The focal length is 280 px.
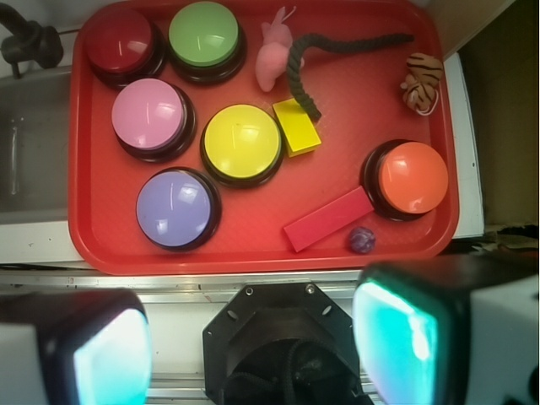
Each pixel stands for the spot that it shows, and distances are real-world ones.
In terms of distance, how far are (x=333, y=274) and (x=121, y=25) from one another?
344 mm

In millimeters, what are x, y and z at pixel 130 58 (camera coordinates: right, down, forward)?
(-130, -152, 276)

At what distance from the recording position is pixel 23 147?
12.37 inches

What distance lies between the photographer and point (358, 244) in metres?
0.283

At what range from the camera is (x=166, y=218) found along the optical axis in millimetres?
264

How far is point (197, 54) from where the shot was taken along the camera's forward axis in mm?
275

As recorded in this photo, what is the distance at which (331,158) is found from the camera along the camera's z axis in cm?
29.9

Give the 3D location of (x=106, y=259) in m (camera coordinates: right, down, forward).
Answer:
(-0.157, 0.056, 0.287)

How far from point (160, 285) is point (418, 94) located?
13.20 inches

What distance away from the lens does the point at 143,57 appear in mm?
278

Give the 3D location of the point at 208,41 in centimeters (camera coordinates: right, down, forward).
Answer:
(-4.8, -16.7, 27.5)

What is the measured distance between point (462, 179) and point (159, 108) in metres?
0.341

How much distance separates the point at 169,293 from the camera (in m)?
0.292

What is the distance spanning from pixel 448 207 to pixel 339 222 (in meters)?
0.121

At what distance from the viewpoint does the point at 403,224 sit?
29.7cm

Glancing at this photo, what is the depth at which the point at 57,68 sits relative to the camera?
1.032ft

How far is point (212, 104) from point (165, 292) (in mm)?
208

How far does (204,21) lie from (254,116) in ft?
0.374
